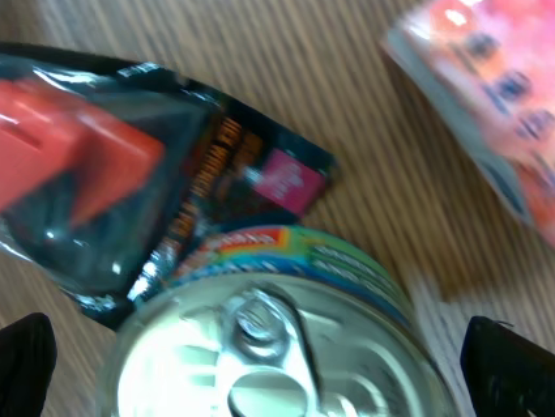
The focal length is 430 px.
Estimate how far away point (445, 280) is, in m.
0.106
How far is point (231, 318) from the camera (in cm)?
7.7
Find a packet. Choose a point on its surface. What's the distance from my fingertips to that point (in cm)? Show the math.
Where the fingertips would meet: at (257, 336), depth ≈ 9.5 cm
Packet: at (86, 160), depth ≈ 9.7 cm
Ahead = object depth − fingertip depth = 9.7 − 9.5 = 0.2 cm
Right of the fingertips ≈ -3.9 cm
Down from the fingertips ≈ -4.0 cm
Distance = √(ahead² + right² + down²) = √(0.2² + (-3.9)² + (-4.0)²) = 5.6 cm
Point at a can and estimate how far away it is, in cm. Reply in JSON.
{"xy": [276, 333], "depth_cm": 7.6}
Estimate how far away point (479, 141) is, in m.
0.077
